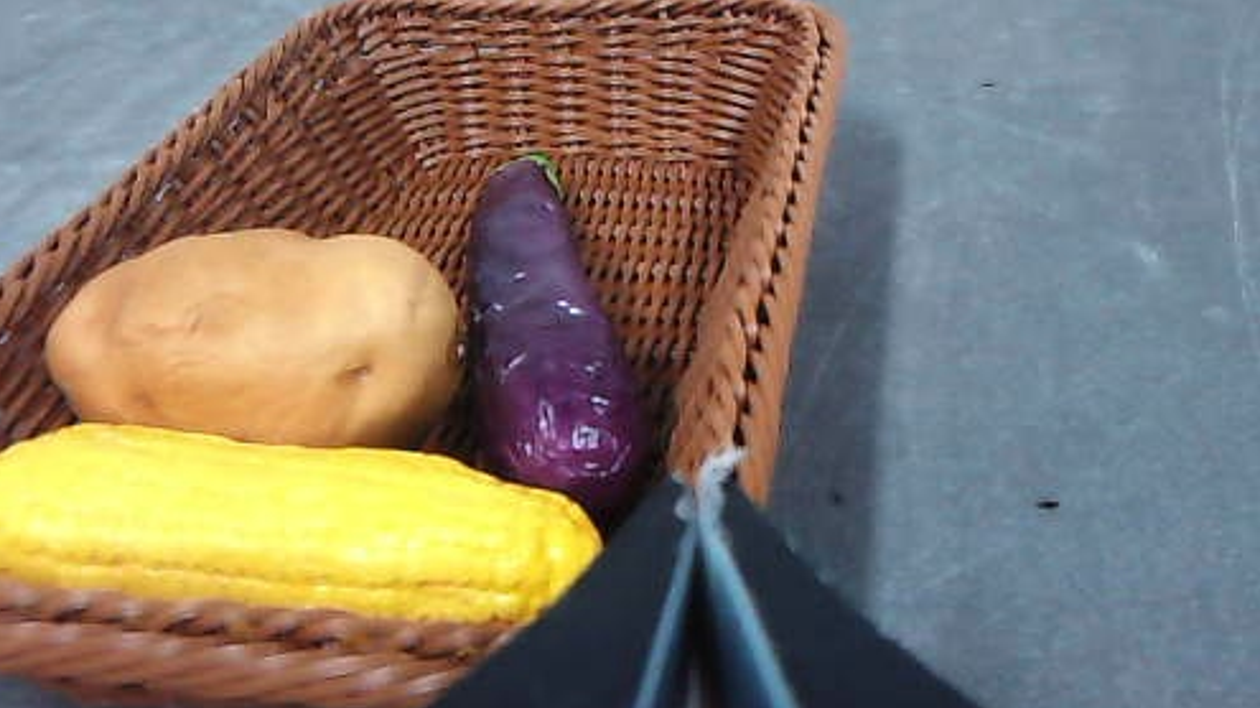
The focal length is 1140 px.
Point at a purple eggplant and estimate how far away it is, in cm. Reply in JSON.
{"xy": [553, 350], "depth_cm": 26.0}
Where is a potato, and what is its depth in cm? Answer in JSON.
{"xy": [255, 334], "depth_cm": 24.9}
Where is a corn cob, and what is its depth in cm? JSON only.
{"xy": [273, 525], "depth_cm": 22.5}
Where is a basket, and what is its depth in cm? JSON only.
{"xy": [645, 105], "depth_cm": 41.1}
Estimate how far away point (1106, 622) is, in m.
0.259
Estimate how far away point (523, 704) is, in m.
0.080
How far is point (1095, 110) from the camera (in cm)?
45.6
